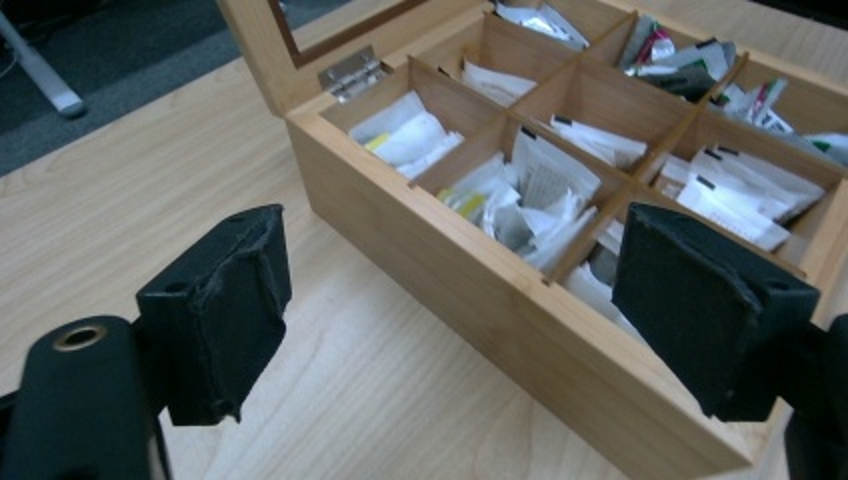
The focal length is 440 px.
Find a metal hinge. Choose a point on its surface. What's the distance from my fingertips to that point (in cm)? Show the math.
Where the fingertips would meet: pixel (462, 248), depth ≈ 11.2 cm
Metal hinge: pixel (357, 73), depth ≈ 23.5 cm
Forward = object depth − fingertip depth = 23.5 − 11.2 = 12.3 cm
Right of the fingertips ≈ -4.6 cm
Down from the fingertips ≈ -9.3 cm
Total distance = √(forward² + right² + down²) = √(12.3² + (-4.6)² + (-9.3)²) = 16.1 cm
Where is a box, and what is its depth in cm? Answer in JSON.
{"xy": [585, 367], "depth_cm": 15.9}
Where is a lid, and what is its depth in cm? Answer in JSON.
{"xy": [287, 55], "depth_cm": 20.8}
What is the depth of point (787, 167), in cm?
20.5
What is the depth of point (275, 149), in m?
0.307
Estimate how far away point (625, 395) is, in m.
0.152
